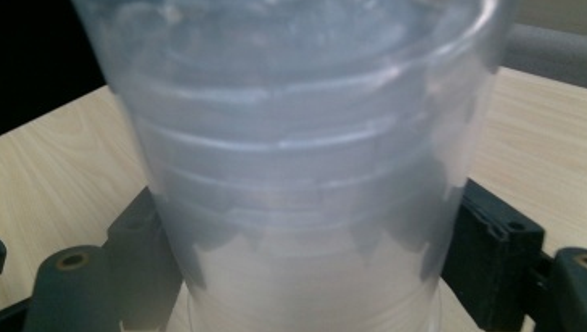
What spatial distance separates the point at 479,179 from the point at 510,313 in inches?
8.41

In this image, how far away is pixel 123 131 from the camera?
13.84 inches

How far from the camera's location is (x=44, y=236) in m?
0.261

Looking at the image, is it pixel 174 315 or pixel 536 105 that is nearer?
pixel 174 315

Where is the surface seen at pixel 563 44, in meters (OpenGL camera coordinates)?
(1.013, 0.458, -1.363)

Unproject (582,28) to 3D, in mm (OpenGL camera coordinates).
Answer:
(997, 476, -1257)

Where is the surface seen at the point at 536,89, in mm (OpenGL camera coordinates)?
(227, 72, -338)

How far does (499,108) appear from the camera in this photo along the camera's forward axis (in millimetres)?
322

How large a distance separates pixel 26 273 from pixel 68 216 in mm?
50

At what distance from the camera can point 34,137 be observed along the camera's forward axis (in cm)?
36.0

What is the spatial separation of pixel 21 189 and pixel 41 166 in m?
0.029

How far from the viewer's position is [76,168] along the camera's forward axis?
31.6 centimetres

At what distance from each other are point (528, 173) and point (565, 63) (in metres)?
1.477

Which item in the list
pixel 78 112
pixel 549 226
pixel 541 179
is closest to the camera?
pixel 549 226

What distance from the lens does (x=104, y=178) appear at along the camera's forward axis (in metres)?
0.302

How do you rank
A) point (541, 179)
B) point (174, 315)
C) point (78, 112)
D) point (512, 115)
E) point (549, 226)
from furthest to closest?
point (78, 112) → point (512, 115) → point (541, 179) → point (549, 226) → point (174, 315)

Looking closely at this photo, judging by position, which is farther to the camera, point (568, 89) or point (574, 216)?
point (568, 89)

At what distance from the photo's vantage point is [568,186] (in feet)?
0.834

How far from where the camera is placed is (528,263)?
71 millimetres

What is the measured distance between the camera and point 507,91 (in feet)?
1.117

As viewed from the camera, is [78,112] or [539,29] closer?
[78,112]

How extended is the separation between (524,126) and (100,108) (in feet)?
1.394

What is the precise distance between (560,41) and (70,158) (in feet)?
5.461
